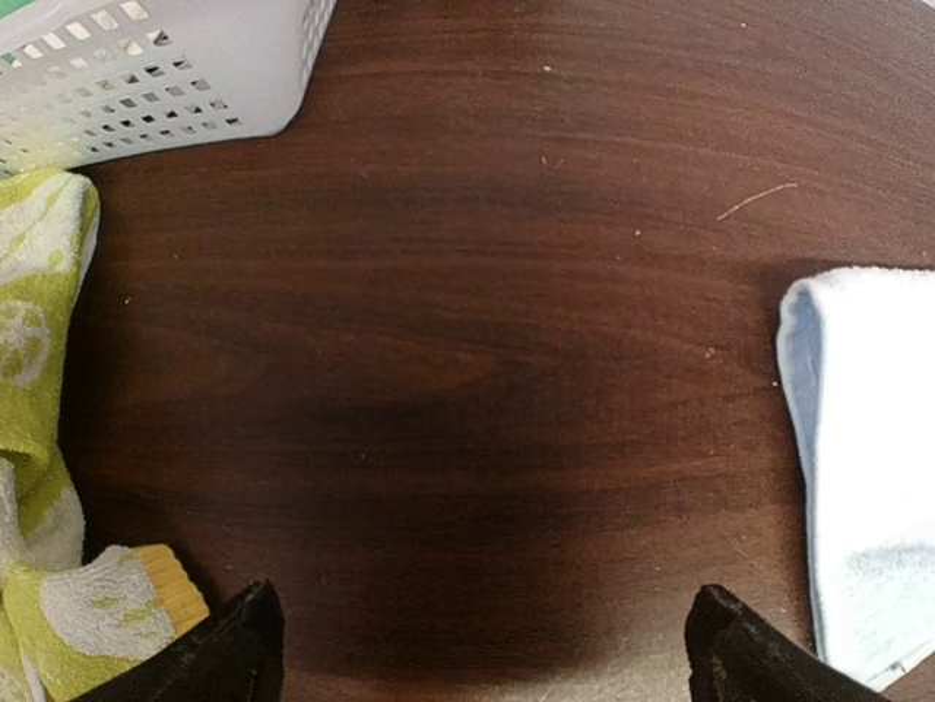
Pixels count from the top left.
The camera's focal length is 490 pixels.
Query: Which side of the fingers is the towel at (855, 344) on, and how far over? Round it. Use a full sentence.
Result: The horizontal offset in the image from the tool tip to the towel at (855, 344) is 0.14 meters right.
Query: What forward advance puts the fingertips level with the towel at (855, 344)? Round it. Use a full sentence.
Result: Looking down the gripper's axis, the fingertips are behind the towel at (855, 344) by 0.08 meters.
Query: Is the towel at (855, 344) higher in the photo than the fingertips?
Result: Yes.
